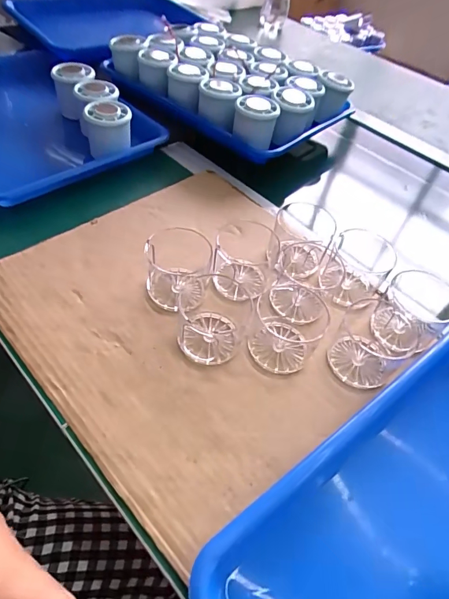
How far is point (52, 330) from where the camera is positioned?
34.5 cm

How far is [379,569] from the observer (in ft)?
0.838

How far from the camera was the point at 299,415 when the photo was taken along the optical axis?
32.5 cm

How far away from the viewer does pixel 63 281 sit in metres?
0.379

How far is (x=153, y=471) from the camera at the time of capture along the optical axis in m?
0.281

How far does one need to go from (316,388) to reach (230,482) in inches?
4.31

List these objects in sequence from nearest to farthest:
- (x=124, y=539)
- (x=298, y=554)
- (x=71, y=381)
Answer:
(x=298, y=554)
(x=71, y=381)
(x=124, y=539)

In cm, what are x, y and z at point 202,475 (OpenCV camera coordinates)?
(-1.6, 12.6, 28.4)

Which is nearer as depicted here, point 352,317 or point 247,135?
point 352,317

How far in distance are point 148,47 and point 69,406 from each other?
20.67 inches

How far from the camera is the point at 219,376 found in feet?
1.104

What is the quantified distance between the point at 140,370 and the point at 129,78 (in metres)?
0.461

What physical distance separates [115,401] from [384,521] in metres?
0.209

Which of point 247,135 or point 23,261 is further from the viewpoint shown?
point 247,135

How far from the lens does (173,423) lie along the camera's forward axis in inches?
12.06

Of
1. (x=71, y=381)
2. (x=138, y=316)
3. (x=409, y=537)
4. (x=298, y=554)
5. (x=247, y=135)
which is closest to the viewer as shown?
(x=298, y=554)

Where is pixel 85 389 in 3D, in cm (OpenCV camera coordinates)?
(-11.0, 7.1, 31.4)

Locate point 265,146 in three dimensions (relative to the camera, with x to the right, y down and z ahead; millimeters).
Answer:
(54, -202, 532)

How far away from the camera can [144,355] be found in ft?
1.125

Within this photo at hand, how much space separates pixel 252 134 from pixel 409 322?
301mm

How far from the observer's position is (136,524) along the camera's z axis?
26.3cm

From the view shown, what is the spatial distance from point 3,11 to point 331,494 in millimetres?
863
